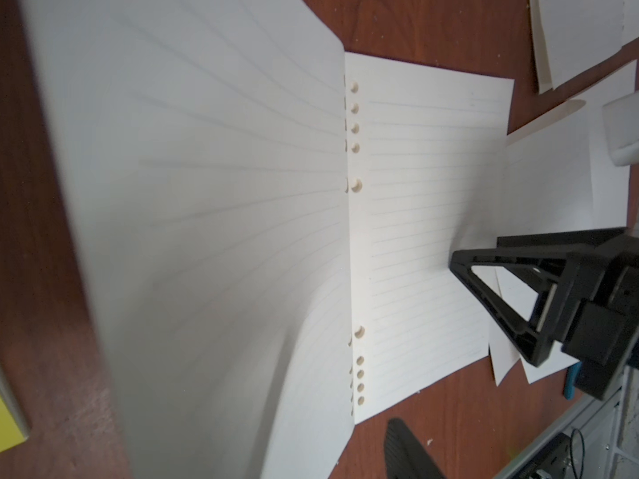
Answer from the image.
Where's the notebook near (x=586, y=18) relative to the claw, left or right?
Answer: right
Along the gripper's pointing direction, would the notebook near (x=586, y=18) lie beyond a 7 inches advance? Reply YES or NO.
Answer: YES.
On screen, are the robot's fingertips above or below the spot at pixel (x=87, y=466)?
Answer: Above.
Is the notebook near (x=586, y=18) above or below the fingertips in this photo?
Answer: Above.
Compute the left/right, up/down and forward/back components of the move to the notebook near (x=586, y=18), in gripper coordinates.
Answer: Right by 9.2 inches; up by 5.7 inches; forward by 10.1 inches.
